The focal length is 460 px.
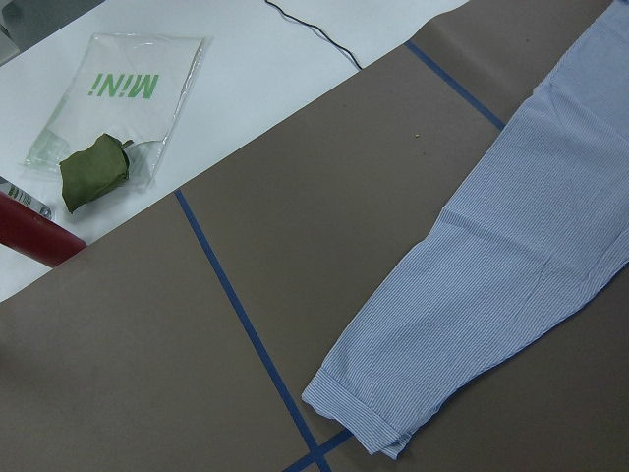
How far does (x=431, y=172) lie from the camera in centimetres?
57.5

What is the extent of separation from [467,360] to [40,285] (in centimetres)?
56.8

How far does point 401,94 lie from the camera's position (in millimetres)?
634

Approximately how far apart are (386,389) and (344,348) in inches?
2.46

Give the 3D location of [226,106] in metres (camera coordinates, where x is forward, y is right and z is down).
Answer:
(0.843, -0.163, -0.244)

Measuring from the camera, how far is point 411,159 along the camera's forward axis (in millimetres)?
589

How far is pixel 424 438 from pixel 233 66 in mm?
730

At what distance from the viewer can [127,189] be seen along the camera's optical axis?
0.811 m

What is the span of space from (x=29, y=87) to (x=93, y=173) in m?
0.376

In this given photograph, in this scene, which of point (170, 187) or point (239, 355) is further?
point (170, 187)

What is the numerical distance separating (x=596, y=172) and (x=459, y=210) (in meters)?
0.160

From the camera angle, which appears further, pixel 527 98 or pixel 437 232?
pixel 527 98

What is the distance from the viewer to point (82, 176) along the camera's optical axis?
0.798 meters

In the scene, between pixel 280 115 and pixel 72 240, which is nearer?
pixel 72 240

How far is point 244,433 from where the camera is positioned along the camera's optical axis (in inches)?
19.53

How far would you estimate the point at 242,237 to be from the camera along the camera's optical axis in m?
0.597

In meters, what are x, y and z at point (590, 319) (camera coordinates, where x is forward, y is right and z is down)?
(0.466, 0.281, 0.082)

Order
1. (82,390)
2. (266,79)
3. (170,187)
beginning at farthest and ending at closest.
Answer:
(266,79) > (170,187) > (82,390)

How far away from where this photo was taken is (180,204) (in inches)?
25.22

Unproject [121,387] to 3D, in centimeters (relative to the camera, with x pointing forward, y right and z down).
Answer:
(54.8, -23.3, 17.9)

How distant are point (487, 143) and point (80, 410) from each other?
598 millimetres

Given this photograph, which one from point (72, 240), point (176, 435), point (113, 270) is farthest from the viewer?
point (72, 240)

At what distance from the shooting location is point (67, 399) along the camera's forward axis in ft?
1.830
